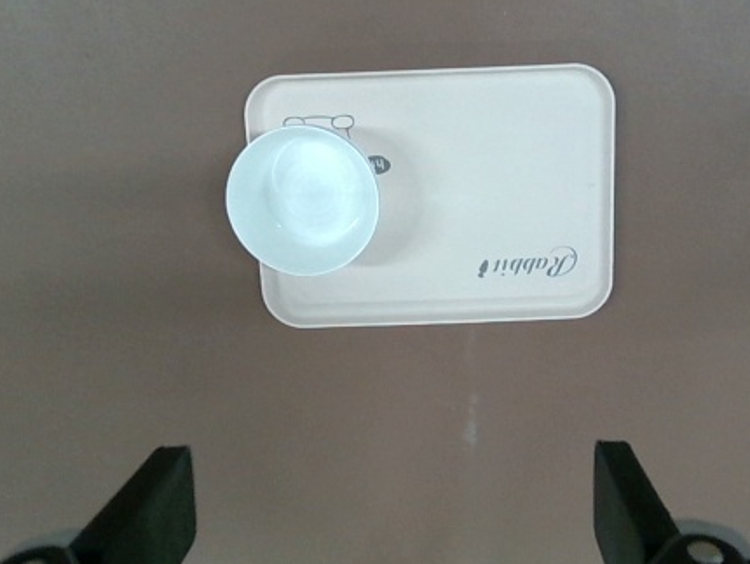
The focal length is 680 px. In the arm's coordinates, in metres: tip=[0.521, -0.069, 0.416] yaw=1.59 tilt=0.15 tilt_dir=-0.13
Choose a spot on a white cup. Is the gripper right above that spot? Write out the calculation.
White cup: pixel (300, 192)
Where the gripper would land: (438, 158)
Error right in the picture ≈ -0.114 m
Error up in the picture ≈ -0.025 m
Picture right, in the arm's axes = (cos(yaw), sin(yaw)) = (cos(1.59), sin(1.59)) = (-0.019, 1.000)
Picture up, in the arm's axes = (-sin(yaw), cos(yaw)) = (-1.000, -0.019)
Move = error right · picture right + error up · picture up = -0.114 · (-0.019, 1.000) + (-0.025) · (-1.000, -0.019) = (0.027, -0.114) m
Target = tip + move = (0.521, -0.069) + (0.027, -0.114) = (0.548, -0.183) m
Length of the move = √(0.027² + (-0.114)²) = 0.117 m
Lined up (within 0.02 m)? 0.117 ≥ 0.02, so no
